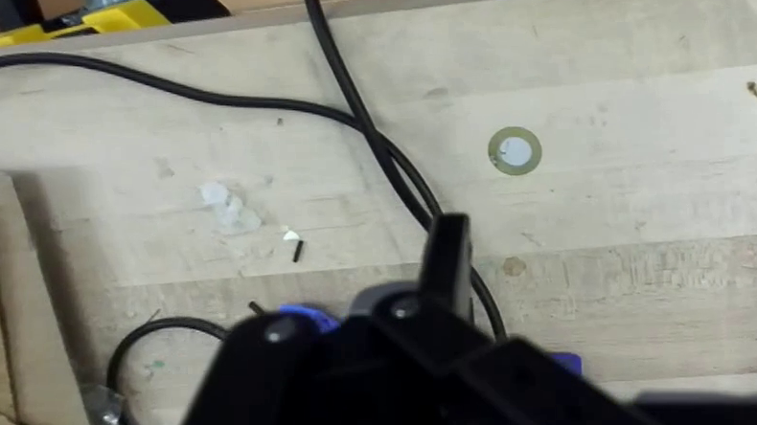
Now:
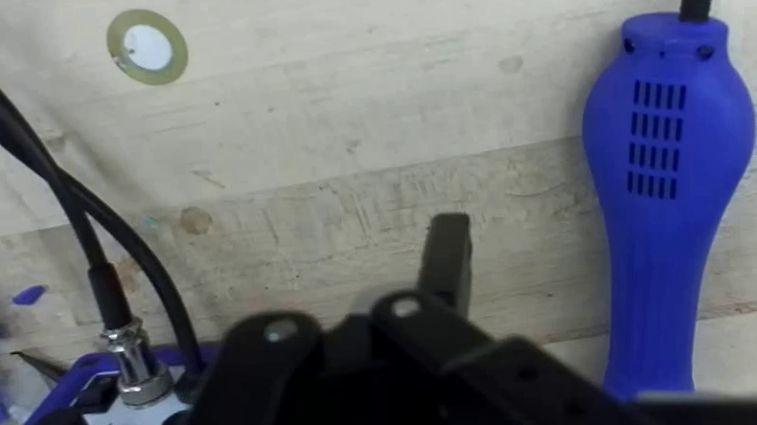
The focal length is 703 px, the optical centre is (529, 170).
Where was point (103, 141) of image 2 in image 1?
[466, 208]
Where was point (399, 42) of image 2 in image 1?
[690, 160]
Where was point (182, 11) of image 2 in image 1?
[545, 130]
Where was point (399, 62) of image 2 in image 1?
[686, 173]
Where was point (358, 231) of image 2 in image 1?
[629, 283]
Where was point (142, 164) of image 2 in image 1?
[488, 225]
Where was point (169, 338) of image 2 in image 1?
hidden
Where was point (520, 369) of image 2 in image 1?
on the gripper
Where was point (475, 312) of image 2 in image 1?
[700, 346]
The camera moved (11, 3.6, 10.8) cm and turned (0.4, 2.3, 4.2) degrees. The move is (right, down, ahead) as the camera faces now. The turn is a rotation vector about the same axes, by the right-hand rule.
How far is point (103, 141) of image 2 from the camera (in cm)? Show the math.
Match in image 1: (466, 208)
Lens distortion: small
Without the rotation = (466, 208) rotated by (-0.4, -2.3, -4.2) degrees = (441, 219)
Shift in x = 441 − 103 = 338 px
Pixels from centre = 441 − 529 = -88 px
Depth = (focal length × move right − pixels from centre × move ahead) ÷ shift = (703 × 11 − (-88) × 10.8) ÷ 338 = (7733 − (-950.4)) ÷ 338 = 8683.4 ÷ 338 = 25.7 cm
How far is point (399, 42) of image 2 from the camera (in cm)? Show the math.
Match in image 1: (690, 160)
Lens distortion: small
Without the rotation = (690, 160) rotated by (-0.4, -2.3, -4.2) degrees = (660, 154)
Shift in x = 660 − 399 = 261 px
Pixels from centre = 660 − 529 = 131 px
Depth = (focal length × move right − pixels from centre × move ahead) ÷ shift = (703 × 11 − 131 × 10.8) ÷ 261 = (7733 − 1414.8) ÷ 261 = 6318.2 ÷ 261 = 24.2 cm
